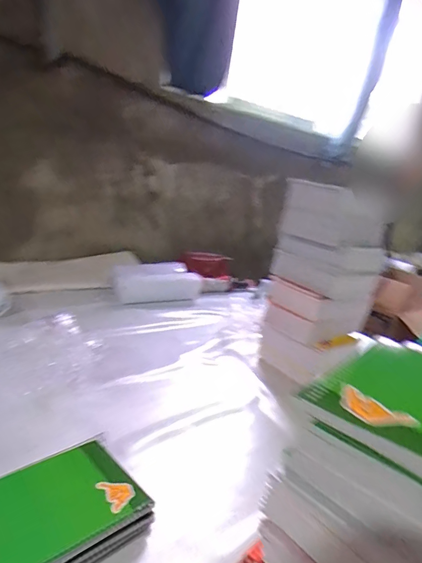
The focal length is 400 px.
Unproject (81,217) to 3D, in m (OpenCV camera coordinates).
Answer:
(-0.489, -0.242, 1.515)

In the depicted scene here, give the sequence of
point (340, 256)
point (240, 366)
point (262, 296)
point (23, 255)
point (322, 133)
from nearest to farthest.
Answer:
point (340, 256) → point (240, 366) → point (262, 296) → point (23, 255) → point (322, 133)

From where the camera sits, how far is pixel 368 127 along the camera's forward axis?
196.9 cm

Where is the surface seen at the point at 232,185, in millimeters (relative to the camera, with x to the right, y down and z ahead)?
(105, -457, 1914)

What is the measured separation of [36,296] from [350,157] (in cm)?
161.0

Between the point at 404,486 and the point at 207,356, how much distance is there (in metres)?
0.756

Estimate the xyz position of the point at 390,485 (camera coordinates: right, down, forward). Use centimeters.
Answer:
(12.2, 13.9, 27.2)

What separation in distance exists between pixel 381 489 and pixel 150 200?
1544 mm

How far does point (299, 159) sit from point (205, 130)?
58.9 centimetres

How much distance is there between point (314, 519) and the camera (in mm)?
310

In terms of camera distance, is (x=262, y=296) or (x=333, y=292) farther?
(x=262, y=296)

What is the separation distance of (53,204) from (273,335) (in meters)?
0.917

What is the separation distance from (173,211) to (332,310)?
1.078 metres

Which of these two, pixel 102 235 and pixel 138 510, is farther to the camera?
pixel 102 235

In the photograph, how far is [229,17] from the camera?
155.6cm

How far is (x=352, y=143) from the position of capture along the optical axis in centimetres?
199.6

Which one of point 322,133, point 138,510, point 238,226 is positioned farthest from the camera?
point 322,133

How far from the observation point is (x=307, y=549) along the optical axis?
0.315 meters

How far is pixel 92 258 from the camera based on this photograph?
1529 millimetres

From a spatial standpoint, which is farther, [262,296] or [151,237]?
[151,237]

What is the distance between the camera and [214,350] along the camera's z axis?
1043 mm

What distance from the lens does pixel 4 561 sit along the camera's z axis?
0.492 metres

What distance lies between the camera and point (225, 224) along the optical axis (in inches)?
79.98
